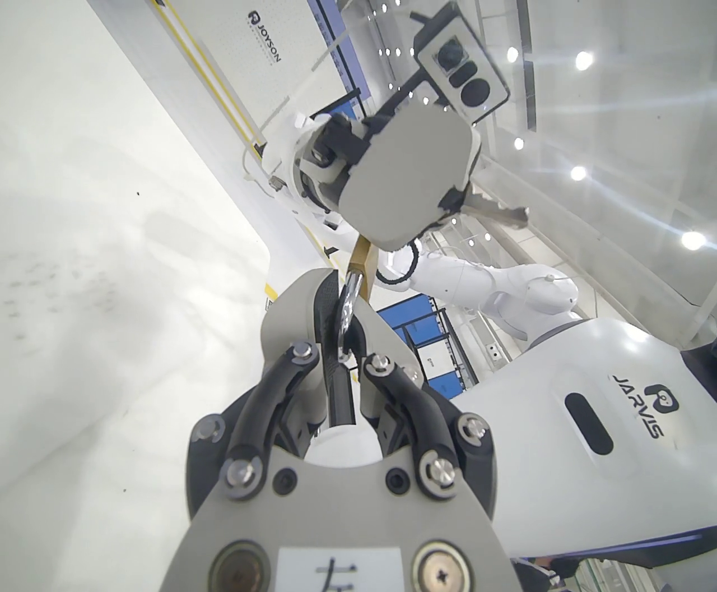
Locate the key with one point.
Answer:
[496, 211]

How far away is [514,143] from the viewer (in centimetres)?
725.0

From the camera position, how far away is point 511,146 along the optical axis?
7.396 meters

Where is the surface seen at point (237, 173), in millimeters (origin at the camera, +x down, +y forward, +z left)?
(-1077, 2298, 974)

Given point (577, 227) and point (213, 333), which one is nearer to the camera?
point (213, 333)

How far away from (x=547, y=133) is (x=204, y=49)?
7340mm

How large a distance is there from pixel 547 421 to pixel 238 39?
3.270 m

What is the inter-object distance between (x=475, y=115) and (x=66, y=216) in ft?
1.228

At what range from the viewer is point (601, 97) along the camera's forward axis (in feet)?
14.622

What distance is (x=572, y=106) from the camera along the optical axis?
201.24 inches

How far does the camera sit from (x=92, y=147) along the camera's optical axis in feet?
0.960

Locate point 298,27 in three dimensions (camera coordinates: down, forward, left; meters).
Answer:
(-2.317, 2.163, 0.437)

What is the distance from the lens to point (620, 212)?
16.178 feet

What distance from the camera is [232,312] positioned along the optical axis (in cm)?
44.6

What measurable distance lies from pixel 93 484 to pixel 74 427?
0.048m

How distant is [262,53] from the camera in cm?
226.8

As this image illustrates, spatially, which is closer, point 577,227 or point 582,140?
point 582,140

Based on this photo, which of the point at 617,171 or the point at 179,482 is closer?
the point at 179,482
